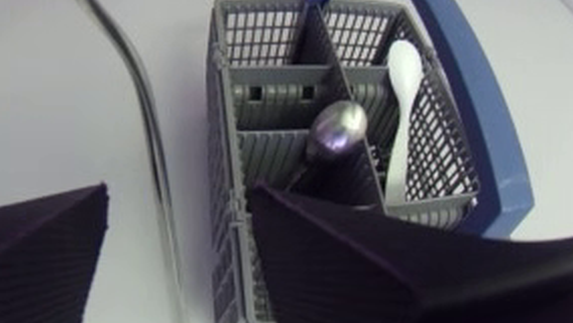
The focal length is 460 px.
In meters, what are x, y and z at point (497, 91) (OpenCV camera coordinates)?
(0.077, -0.021, 0.152)

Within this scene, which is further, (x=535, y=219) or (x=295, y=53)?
(x=535, y=219)

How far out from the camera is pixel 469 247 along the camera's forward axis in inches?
2.83

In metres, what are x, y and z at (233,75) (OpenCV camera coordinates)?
(-0.033, -0.054, 0.285)

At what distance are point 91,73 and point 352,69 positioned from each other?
0.239m

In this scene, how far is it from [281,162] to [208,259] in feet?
0.316

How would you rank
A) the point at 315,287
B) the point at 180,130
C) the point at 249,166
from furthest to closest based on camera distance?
the point at 180,130 > the point at 249,166 > the point at 315,287

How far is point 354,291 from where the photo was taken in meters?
0.073

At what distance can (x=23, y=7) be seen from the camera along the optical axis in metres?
0.417

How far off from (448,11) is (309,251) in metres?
0.123

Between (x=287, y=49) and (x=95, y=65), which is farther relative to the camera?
(x=95, y=65)

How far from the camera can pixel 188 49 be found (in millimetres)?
428

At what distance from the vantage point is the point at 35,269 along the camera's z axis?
0.076m

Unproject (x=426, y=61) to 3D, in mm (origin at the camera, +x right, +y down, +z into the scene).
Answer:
(101, -66, 310)

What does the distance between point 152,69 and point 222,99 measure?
181 mm

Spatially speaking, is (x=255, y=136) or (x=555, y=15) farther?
(x=555, y=15)

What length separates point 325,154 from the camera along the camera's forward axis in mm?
260

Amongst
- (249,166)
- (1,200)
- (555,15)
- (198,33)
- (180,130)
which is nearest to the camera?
(249,166)

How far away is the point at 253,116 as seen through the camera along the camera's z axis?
12.04 inches

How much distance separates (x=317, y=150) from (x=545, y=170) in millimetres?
314

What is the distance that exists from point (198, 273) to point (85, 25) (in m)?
0.282

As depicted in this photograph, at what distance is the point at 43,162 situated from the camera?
330mm

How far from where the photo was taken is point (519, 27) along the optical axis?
1.883 feet
